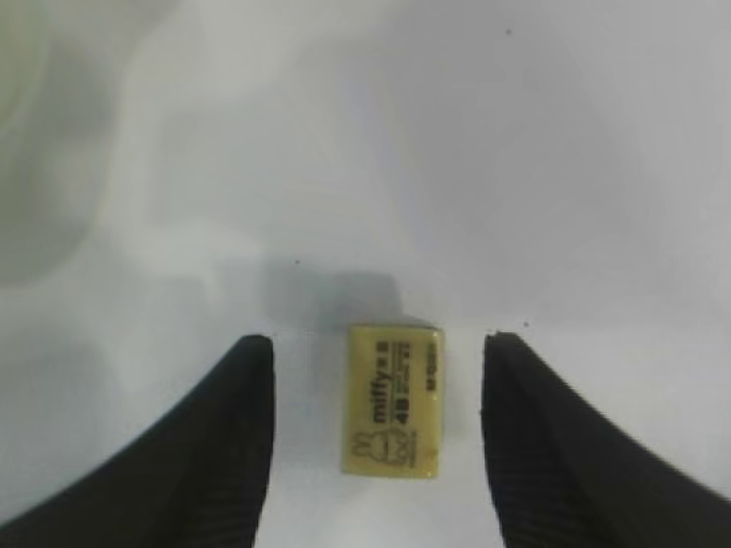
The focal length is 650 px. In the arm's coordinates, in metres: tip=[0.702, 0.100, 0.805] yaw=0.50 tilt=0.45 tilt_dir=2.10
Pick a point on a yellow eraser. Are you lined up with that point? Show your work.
Yellow eraser: at (396, 416)
Going straight down, the gripper lands at: (379, 361)
Gap right in the image ≈ 0.004 m
Gap up in the image ≈ -0.012 m
Image right, in the arm's axes = (cos(yaw), sin(yaw)) = (cos(0.50), sin(0.50)) = (0.878, 0.479)
Image up, in the arm's axes = (-sin(yaw), cos(yaw)) = (-0.479, 0.878)
Move = gap right × image right + gap up × image up = 0.004 × (0.878, 0.479) + (-0.012) × (-0.479, 0.878) = (0.009, -0.009) m
Goal = tip + move = (0.702, 0.100) + (0.009, -0.009) = (0.711, 0.091) m
Distance to move = √(0.009² + (-0.009)²) = 0.013 m
Lined up (within 0.02 m)? 0.013 < 0.02, so yes
